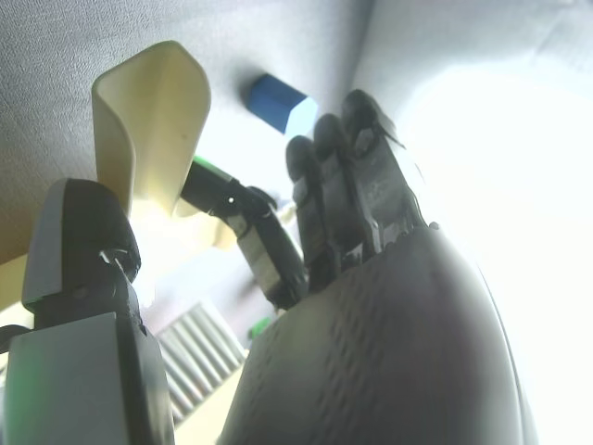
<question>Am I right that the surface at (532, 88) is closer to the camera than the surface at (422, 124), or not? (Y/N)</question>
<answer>Y.</answer>
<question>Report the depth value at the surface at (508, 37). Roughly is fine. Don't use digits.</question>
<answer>Twenty-one centimetres.</answer>
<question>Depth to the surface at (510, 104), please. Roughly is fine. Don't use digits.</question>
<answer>Twenty-four centimetres.</answer>
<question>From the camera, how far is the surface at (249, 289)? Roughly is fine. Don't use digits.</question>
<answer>Forty-two centimetres.</answer>
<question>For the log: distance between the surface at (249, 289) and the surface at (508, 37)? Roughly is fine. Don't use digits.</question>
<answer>Thirty-eight centimetres.</answer>
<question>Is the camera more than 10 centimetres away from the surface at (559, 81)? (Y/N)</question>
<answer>Y.</answer>
